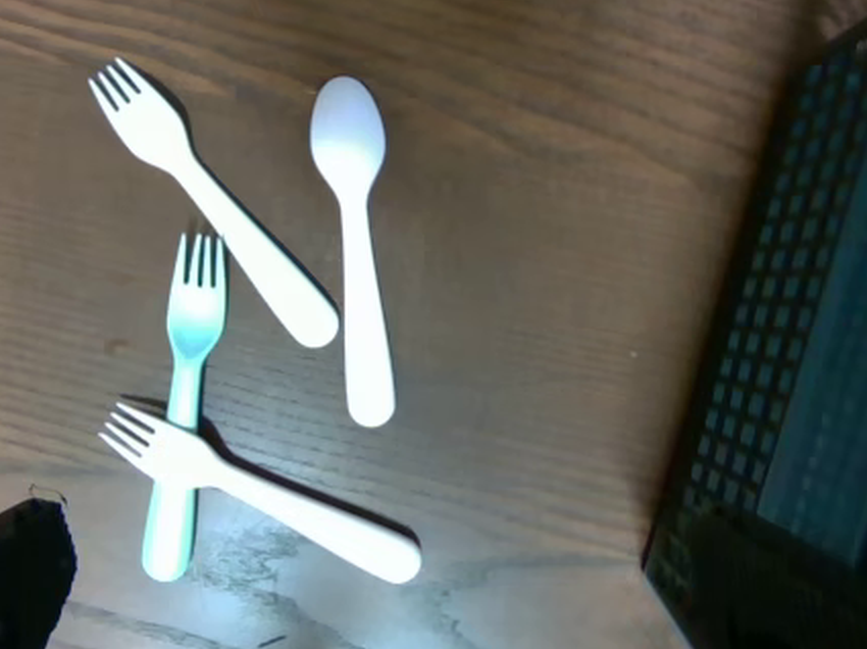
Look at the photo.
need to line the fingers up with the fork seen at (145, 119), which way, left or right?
Left.
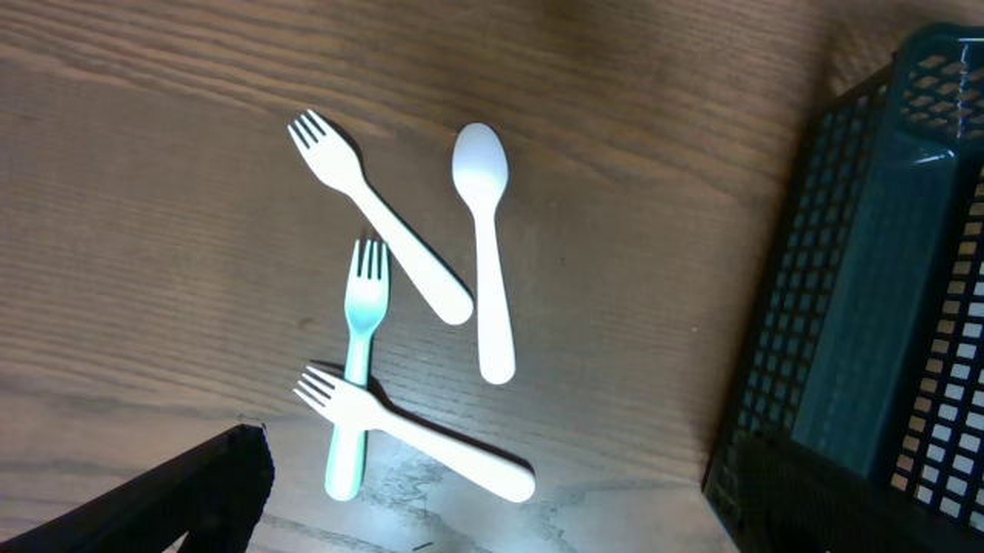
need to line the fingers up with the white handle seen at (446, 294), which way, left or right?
Left.
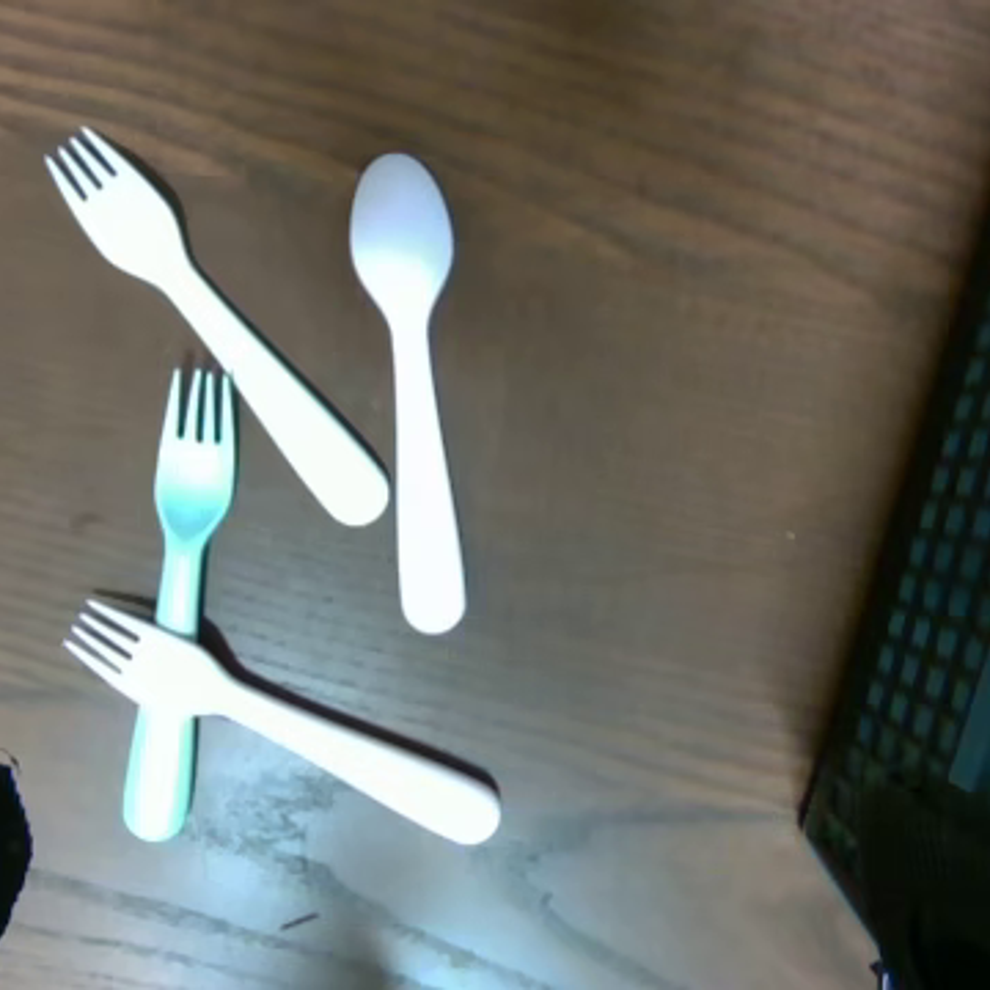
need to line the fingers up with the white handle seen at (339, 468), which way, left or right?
Left.
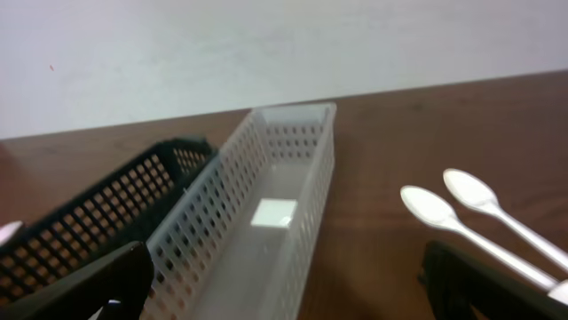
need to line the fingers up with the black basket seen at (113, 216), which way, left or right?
Left.
